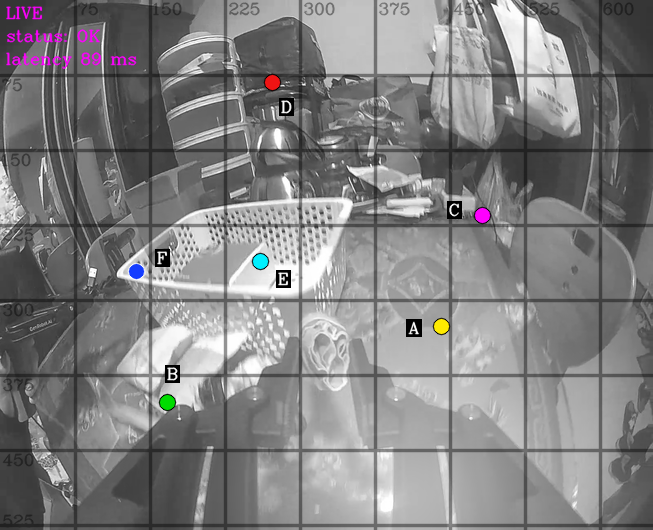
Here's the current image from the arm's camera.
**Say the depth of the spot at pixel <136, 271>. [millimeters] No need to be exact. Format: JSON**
{"answer_mm": 297}

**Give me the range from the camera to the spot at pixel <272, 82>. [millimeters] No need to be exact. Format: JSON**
{"answer_mm": 797}

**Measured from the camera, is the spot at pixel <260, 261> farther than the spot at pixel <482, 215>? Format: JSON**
{"answer": false}

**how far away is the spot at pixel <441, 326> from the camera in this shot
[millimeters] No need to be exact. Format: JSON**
{"answer_mm": 289}

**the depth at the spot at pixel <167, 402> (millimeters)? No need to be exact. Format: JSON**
{"answer_mm": 171}

